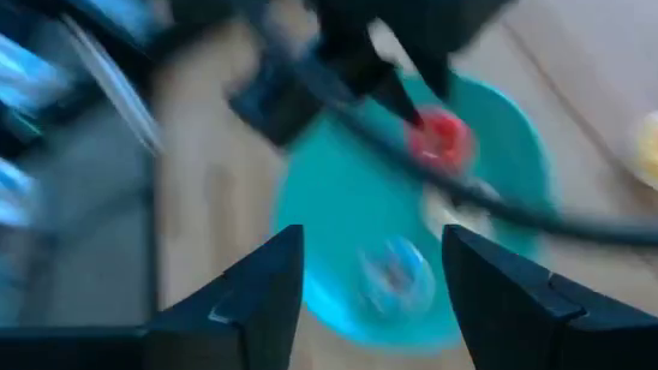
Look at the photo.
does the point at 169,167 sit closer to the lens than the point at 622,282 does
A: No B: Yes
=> A
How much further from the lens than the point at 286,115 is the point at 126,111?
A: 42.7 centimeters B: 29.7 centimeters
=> B
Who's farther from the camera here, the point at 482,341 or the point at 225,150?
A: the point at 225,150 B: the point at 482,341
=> A
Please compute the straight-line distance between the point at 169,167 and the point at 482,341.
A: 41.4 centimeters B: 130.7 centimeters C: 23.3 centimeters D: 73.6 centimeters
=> A
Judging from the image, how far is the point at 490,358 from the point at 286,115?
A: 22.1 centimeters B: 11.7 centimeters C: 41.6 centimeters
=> B
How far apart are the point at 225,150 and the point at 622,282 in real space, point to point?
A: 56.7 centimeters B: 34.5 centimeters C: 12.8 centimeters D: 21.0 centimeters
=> B
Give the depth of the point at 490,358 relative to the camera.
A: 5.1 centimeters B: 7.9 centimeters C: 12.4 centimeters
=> B
